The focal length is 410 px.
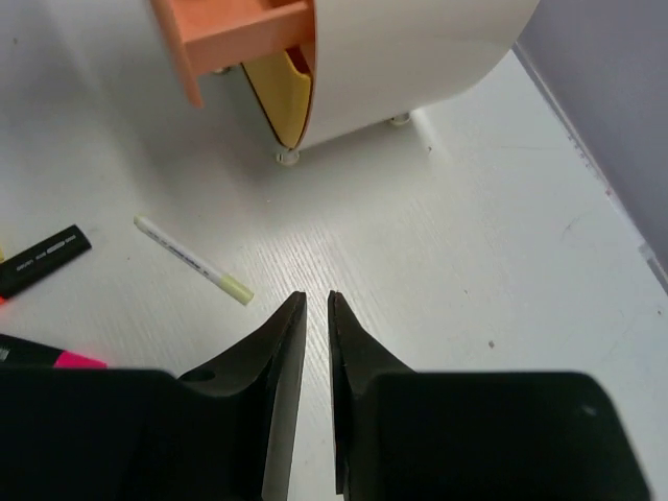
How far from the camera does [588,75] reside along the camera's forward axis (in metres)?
0.449

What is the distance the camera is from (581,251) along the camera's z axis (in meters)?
0.436

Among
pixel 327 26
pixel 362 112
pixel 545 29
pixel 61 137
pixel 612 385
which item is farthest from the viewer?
pixel 545 29

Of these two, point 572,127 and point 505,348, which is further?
point 572,127

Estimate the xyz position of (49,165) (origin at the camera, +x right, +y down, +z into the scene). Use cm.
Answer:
(-25.1, -8.0, 35.6)

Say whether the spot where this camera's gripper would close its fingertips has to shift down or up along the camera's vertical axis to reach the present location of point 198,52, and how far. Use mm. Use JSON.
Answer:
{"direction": "up", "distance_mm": 114}

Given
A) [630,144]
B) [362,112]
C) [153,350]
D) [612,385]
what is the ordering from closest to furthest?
[362,112] < [153,350] < [612,385] < [630,144]

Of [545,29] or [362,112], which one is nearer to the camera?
[362,112]

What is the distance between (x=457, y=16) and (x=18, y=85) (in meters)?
0.383

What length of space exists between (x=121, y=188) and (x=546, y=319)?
1.393 feet

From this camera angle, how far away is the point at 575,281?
1.397 feet

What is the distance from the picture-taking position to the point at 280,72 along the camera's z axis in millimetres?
243

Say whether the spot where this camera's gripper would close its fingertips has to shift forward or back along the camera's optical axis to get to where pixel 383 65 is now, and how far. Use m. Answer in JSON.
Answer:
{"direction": "forward", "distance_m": 0.095}

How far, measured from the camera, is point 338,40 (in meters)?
0.212

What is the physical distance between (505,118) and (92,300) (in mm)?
456

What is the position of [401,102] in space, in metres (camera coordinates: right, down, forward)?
(0.050, -0.115, 0.305)

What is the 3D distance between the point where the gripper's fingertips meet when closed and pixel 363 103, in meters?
0.179

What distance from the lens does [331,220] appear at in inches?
15.42

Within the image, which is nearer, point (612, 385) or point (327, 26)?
point (327, 26)

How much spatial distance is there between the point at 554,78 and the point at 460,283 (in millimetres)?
289

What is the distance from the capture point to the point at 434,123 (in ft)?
1.444

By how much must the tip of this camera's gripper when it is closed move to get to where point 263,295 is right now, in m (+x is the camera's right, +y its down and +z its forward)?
(-0.056, 0.018, 0.213)

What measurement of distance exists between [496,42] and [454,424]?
1.007 ft

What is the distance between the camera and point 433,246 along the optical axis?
15.95 inches

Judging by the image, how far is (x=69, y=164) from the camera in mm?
359

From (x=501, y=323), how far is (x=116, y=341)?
34.8 centimetres

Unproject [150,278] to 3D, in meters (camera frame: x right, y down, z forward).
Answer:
(-0.157, 0.018, 0.349)
